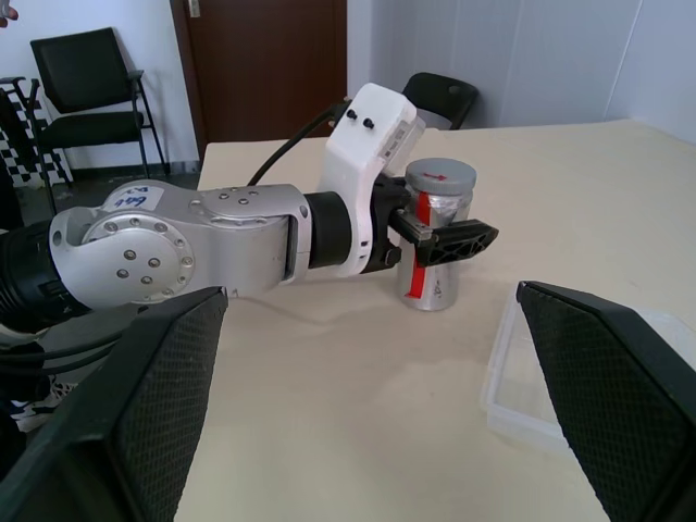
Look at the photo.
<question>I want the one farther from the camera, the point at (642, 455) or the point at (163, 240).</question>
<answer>the point at (163, 240)</answer>
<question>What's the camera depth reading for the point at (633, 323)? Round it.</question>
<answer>3 in</answer>
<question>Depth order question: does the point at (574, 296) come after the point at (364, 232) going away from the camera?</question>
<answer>no</answer>
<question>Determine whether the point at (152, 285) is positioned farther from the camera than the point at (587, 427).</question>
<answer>yes</answer>
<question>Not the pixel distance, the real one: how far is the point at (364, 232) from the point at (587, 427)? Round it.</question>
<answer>8 in</answer>
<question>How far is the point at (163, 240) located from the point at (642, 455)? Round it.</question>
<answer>8 in</answer>
